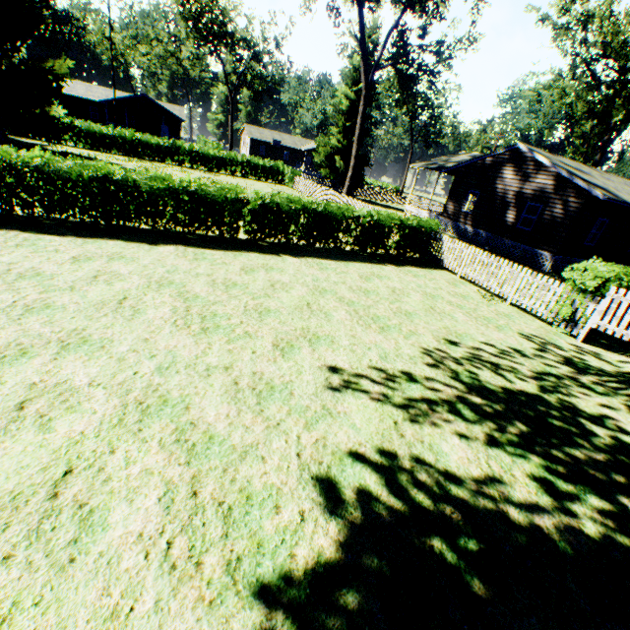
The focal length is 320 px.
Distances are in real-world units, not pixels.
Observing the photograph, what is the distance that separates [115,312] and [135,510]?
4000mm

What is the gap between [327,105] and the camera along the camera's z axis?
74.8 meters

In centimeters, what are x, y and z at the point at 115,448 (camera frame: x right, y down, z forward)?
(-220, 147, 347)

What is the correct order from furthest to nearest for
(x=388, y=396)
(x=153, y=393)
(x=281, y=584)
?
(x=388, y=396)
(x=153, y=393)
(x=281, y=584)

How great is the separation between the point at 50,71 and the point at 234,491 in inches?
1180

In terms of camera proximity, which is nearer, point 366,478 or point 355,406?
point 366,478

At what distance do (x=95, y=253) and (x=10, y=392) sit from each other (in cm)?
529

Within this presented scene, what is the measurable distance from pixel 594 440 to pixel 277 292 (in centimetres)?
692

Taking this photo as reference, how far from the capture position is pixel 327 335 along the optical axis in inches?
264

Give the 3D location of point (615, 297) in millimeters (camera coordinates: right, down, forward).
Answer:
(8167, -468, 8555)

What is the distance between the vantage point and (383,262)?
522 inches

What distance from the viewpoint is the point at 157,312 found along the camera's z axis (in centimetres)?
616

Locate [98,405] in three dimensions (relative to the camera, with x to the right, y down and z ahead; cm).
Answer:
(-270, 113, 394)

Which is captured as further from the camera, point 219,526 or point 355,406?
point 355,406

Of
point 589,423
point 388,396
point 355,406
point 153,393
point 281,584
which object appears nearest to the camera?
point 281,584

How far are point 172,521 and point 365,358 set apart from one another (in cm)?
412

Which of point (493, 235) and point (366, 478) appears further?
point (493, 235)

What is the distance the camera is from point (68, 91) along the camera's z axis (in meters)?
47.2

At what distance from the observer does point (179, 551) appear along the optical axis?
2.74 metres

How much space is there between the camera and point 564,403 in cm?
620

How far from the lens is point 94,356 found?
4.70m

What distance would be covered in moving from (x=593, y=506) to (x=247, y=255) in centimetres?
970

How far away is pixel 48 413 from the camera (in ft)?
12.1
